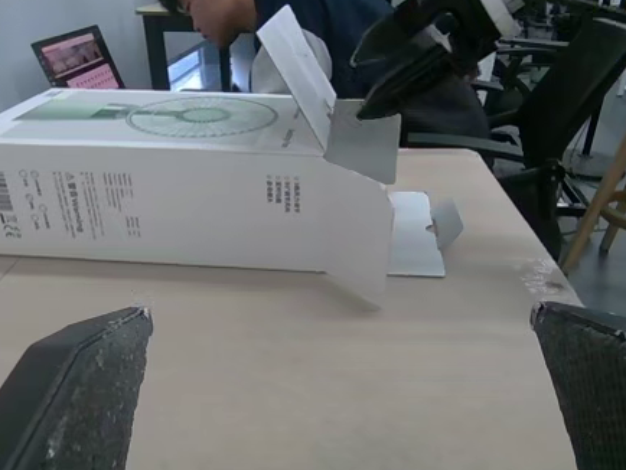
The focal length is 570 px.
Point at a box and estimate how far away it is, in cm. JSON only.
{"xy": [231, 180], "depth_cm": 36.1}
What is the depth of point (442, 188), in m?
0.547
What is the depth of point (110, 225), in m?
0.374
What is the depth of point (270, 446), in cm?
25.7
